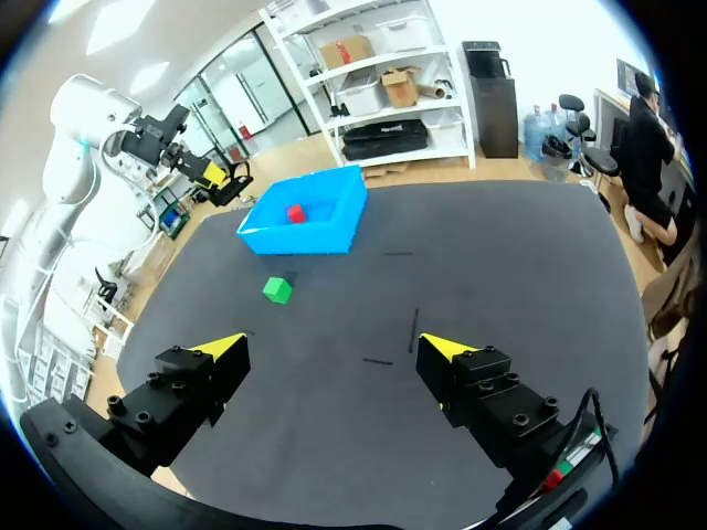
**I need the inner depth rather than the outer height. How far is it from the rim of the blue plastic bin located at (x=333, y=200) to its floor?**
Approximately 7 cm

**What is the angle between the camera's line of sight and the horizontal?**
Approximately 46°

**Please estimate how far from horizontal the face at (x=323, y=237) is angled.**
Approximately 87°

